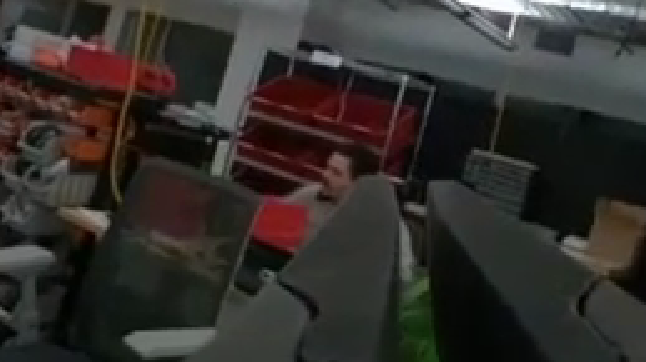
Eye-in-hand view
Q: Which of the point at (380, 138) and the point at (178, 290) is at the front, depth-wise?
A: The point at (178, 290)
Q: Which of the point at (512, 8) and the point at (28, 131) is at the front, depth-wise?
A: The point at (28, 131)
Q: Which of the point at (63, 48) and the point at (562, 166) is at the front, depth-wise?
A: The point at (63, 48)
Q: How far away from the viewer does the point at (130, 111) sit, in metres?
A: 3.19 m
